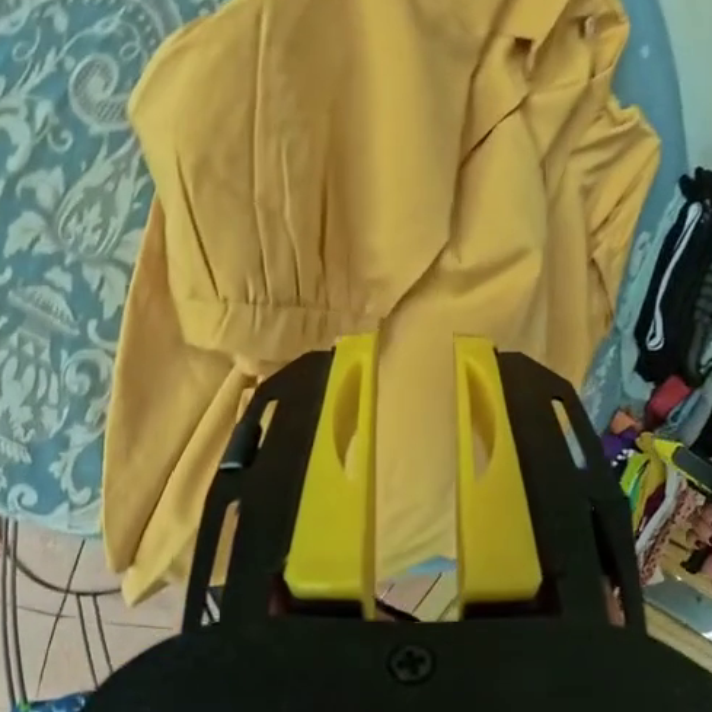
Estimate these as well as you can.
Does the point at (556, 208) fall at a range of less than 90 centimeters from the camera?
Yes.
